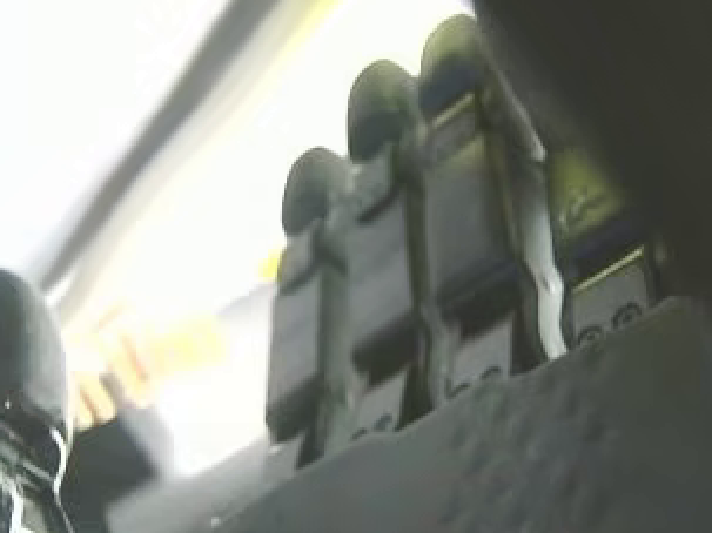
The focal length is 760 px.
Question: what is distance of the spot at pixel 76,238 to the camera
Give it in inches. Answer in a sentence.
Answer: From the viewpoint of this photo, the spot at pixel 76,238 is 12.0in away.

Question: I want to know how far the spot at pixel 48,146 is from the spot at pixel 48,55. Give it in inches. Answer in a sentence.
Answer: The estimated distance from the spot at pixel 48,55 to the spot at pixel 48,146 is 1.9in.

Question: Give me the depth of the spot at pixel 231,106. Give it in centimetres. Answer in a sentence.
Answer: Measured from the camera, the spot at pixel 231,106 is 22.9cm away.

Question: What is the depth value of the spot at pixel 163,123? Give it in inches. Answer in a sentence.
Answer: The distance between the lens and the spot at pixel 163,123 is 9.5in.

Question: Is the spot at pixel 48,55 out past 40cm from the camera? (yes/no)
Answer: no

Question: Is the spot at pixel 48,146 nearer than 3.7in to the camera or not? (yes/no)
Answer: no

